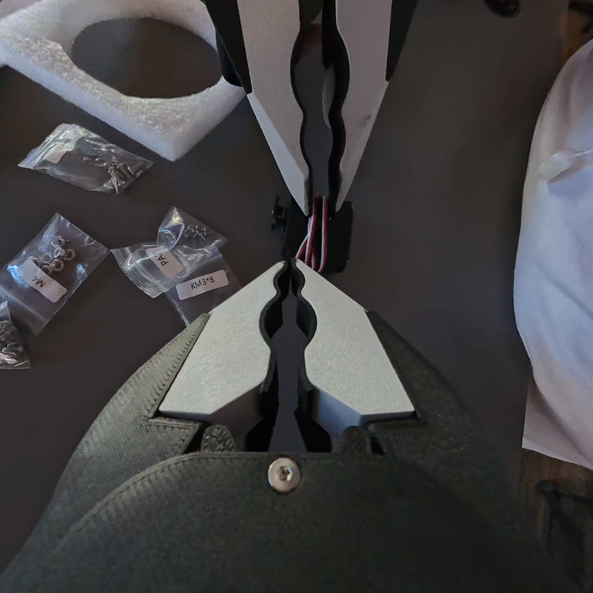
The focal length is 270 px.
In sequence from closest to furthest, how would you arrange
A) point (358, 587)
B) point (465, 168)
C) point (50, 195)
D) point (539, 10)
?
point (358, 587) < point (50, 195) < point (465, 168) < point (539, 10)

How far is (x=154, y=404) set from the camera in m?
0.067

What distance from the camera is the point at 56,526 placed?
0.048m

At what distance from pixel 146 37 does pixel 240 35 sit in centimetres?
13.7

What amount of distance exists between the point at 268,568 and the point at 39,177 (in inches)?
8.96

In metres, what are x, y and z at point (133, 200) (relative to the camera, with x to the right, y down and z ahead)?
(-0.104, -0.062, 0.168)

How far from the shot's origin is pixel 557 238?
17.7 centimetres

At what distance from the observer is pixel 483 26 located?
23.1 cm

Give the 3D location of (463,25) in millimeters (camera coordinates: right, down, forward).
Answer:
(145, -235, 228)

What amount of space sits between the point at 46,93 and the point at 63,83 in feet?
0.081

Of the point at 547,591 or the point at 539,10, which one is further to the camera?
the point at 539,10

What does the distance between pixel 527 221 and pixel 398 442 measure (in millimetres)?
209

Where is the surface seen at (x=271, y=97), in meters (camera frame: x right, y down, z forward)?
(-0.012, -0.092, 0.121)

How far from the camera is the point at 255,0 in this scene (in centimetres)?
10.4

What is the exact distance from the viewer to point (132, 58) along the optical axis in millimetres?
182

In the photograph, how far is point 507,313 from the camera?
19.5cm

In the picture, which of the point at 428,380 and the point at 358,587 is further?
the point at 428,380

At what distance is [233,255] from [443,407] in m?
0.142

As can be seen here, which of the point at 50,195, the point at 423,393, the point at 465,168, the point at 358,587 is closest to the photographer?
the point at 358,587

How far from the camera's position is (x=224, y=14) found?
0.345 ft

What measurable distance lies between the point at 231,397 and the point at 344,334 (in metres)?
0.040

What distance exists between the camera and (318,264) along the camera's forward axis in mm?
161
